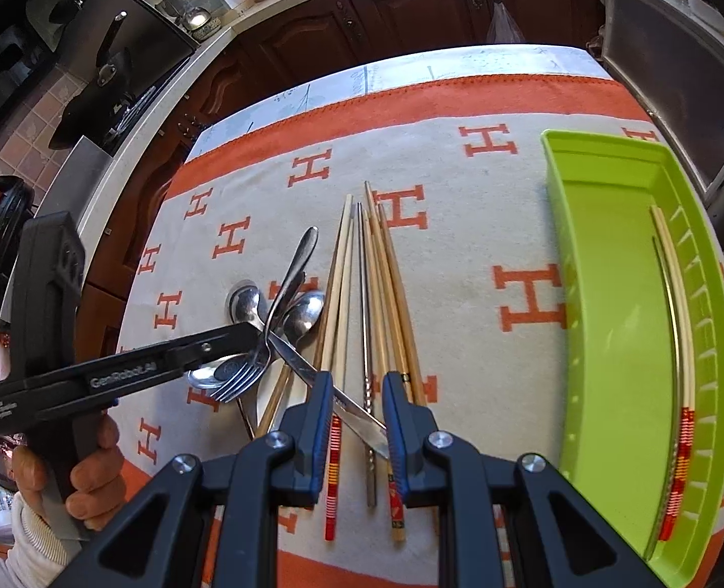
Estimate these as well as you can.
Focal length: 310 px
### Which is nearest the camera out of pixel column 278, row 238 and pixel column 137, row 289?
That's pixel column 278, row 238.

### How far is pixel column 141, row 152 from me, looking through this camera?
Pixel column 141, row 152 sits about 41.6 centimeters away.

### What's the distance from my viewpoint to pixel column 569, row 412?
Close to 13.3 centimeters.

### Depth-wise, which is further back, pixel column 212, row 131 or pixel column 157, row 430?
Looks like pixel column 212, row 131.

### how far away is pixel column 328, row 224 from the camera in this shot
That's 25.6 centimeters.

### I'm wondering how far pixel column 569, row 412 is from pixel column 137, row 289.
Roughly 48.2 centimeters in a straight line.

